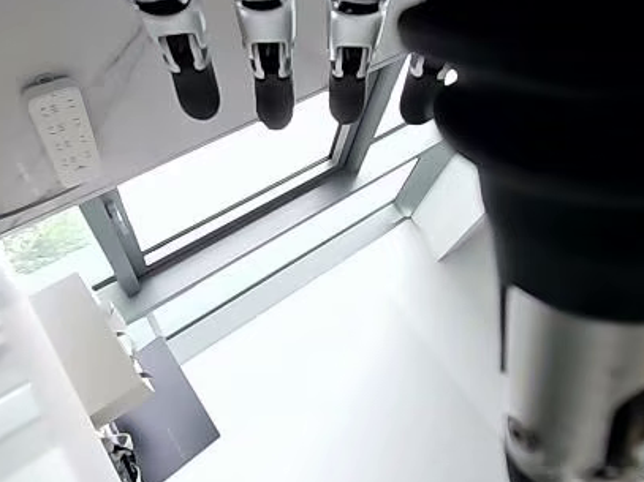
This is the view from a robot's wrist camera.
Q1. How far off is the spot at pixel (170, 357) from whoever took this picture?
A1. About 1398mm.

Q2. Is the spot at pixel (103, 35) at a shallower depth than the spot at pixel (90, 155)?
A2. Yes.

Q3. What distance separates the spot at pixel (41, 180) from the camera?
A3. About 850mm.

